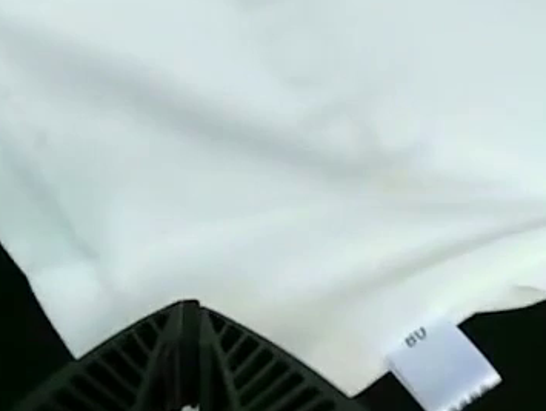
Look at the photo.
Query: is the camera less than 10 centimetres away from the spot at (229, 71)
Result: No
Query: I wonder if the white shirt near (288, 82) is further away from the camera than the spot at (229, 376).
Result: Yes
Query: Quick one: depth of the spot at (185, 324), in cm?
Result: 12.5 centimetres
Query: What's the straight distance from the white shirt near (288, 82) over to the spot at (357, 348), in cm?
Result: 7.2 centimetres
